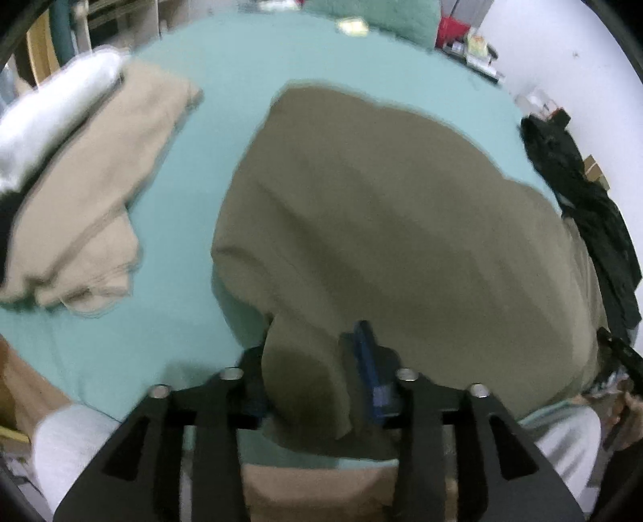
[request] Please report the distance between the lens and pixel x=142, y=323. [inches] Number only.
[reply] 5.9
[request] Please report the distance between the lens and pixel x=151, y=288. [inches] Number only.
[reply] 6.4
[request] Please report the distance between the lens and pixel x=416, y=184. [inches] Number only.
[reply] 6.2
[request] Please report the distance between the lens and pixel x=190, y=397. [inches] Number only.
[reply] 2.5
[request] Please report the distance between the lens and pixel x=441, y=276. [inches] Number only.
[reply] 5.7
[request] Please report the distance between the lens and pixel x=188, y=360. [inches] Number only.
[reply] 5.9
[request] Using depth, how far is pixel x=416, y=184 from pixel x=347, y=254 (inches)? Number only.
[reply] 2.8
[request] What distance separates pixel x=142, y=323 from pixel x=151, y=288 (inches)? Number only.
[reply] 1.1
